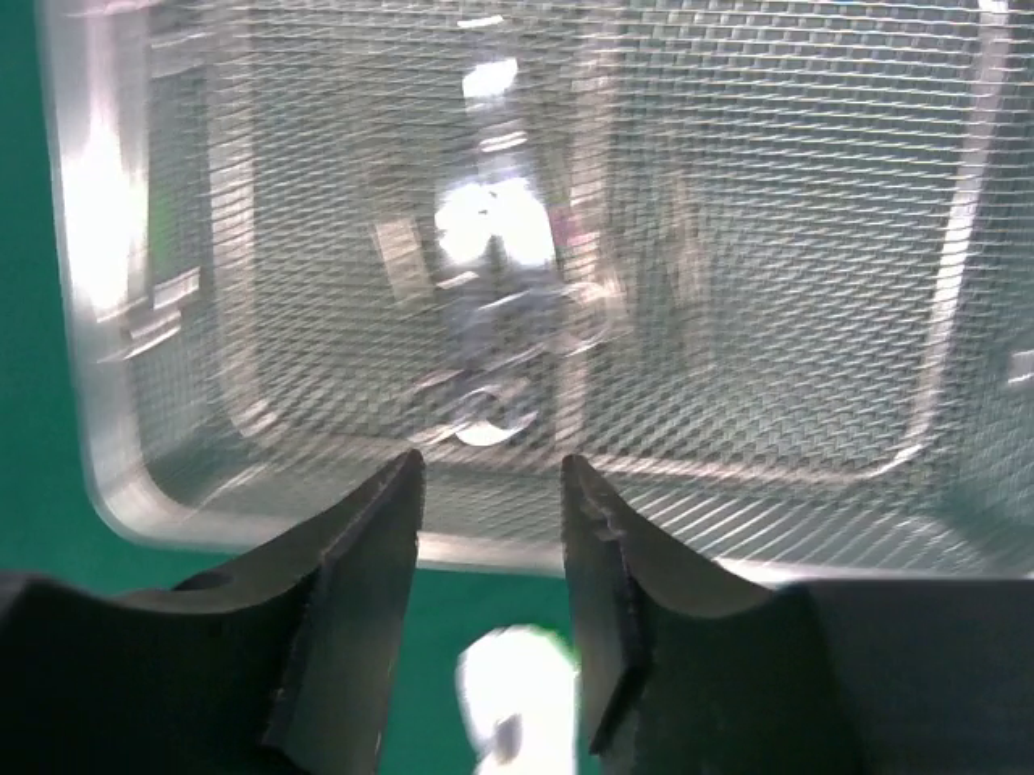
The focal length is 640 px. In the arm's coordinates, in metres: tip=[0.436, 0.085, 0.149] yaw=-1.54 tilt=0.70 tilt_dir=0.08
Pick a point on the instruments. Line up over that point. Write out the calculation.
Instruments: at (501, 364)
Spot straight below the gripper: (515, 381)
Offset right in the image ~ -0.006 m
Offset up in the image ~ 0.008 m
Image right, in the arm's axes = (cos(yaw), sin(yaw)) = (cos(-1.54), sin(-1.54)) = (0.031, -1.000)
Image up, in the arm's axes = (-sin(yaw), cos(yaw)) = (1.000, 0.031)
Move = offset right * image right + offset up * image up = -0.006 * (0.031, -1.000) + 0.008 * (1.000, 0.031) = (0.008, 0.006) m
Target = tip + move = (0.436, 0.085) + (0.008, 0.006) = (0.444, 0.091) m
Length of the move = sqrt(0.008**2 + 0.006**2) = 0.010 m
Lined up already (within 0.02 m)? 0.010 < 0.02, so yes
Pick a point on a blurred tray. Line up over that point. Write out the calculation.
Blurred tray: at (776, 210)
Spot straight below the gripper: (515, 381)
Offset right in the image ~ 0.106 m
Offset up in the image ~ 0.073 m
Image right, in the arm's axes = (cos(yaw), sin(yaw)) = (cos(-1.54), sin(-1.54)) = (0.031, -1.000)
Image up, in the arm's axes = (-sin(yaw), cos(yaw)) = (1.000, 0.031)
Move = offset right * image right + offset up * image up = 0.106 * (0.031, -1.000) + 0.073 * (1.000, 0.031) = (0.076, -0.104) m
Target = tip + move = (0.436, 0.085) + (0.076, -0.104) = (0.512, -0.019) m
Length of the move = sqrt(0.076**2 + (-0.104)**2) = 0.129 m
Lined up already (within 0.02 m)? 0.129 >= 0.02, so no
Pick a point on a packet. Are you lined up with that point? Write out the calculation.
Packet: at (517, 711)
Spot straight below the gripper: (515, 381)
Offset right in the image ~ 0.003 m
Offset up in the image ~ -0.169 m
Image right, in the arm's axes = (cos(yaw), sin(yaw)) = (cos(-1.54), sin(-1.54)) = (0.031, -1.000)
Image up, in the arm's axes = (-sin(yaw), cos(yaw)) = (1.000, 0.031)
Move = offset right * image right + offset up * image up = 0.003 * (0.031, -1.000) + (-0.169) * (1.000, 0.031) = (-0.169, -0.008) m
Target = tip + move = (0.436, 0.085) + (-0.169, -0.008) = (0.267, 0.077) m
Length of the move = sqrt((-0.169)**2 + (-0.008)**2) = 0.169 m
Lined up (within 0.02 m)? 0.169 >= 0.02, so no
